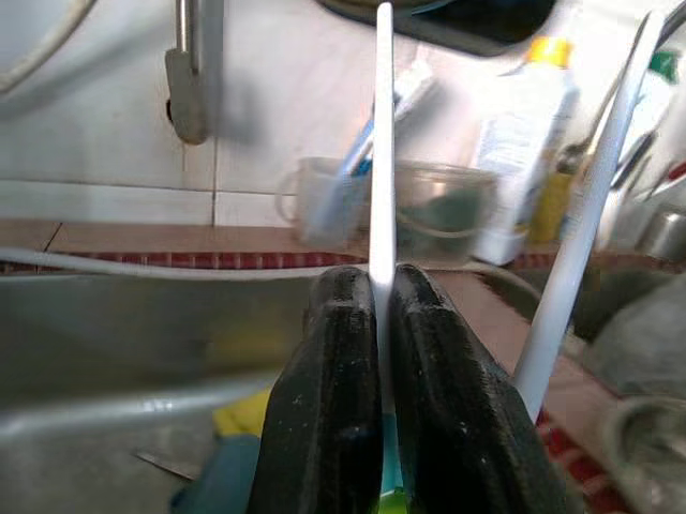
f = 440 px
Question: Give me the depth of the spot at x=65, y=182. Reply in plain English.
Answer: The distance between the camera and the spot at x=65, y=182 comes out to 382 mm.

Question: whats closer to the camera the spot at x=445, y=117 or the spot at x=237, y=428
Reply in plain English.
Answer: Comparing the spot at x=445, y=117 with the spot at x=237, y=428, the nearer to the camera is the spot at x=237, y=428.

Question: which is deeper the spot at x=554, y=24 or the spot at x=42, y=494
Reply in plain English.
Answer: As for the spot at x=554, y=24 and the spot at x=42, y=494, the farther away is the spot at x=554, y=24.

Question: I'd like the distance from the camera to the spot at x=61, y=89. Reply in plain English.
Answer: As far as I can tell, the spot at x=61, y=89 is 350 mm from the camera.

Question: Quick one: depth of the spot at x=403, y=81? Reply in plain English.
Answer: The range from the camera to the spot at x=403, y=81 is 371 mm.

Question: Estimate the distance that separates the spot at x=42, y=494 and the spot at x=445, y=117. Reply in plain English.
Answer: A straight line from the spot at x=42, y=494 to the spot at x=445, y=117 would be 508 mm long.

